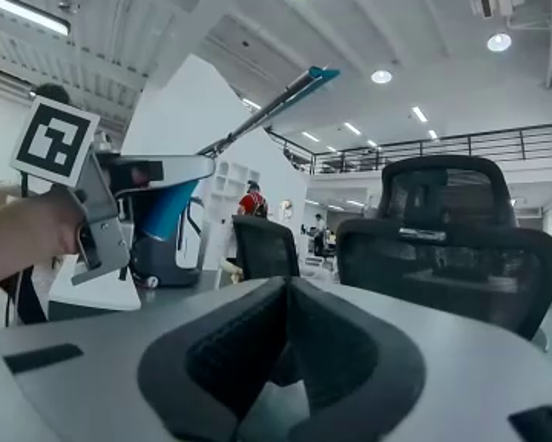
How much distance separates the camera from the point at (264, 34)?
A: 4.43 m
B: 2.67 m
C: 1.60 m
A: 4.43 m
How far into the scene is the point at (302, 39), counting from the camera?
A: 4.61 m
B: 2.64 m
A: 4.61 m
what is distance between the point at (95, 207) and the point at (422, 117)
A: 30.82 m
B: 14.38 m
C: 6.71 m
C: 6.71 m
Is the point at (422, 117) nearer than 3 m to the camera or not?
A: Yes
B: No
B: No
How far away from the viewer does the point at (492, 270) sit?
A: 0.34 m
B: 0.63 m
A: 0.34 m
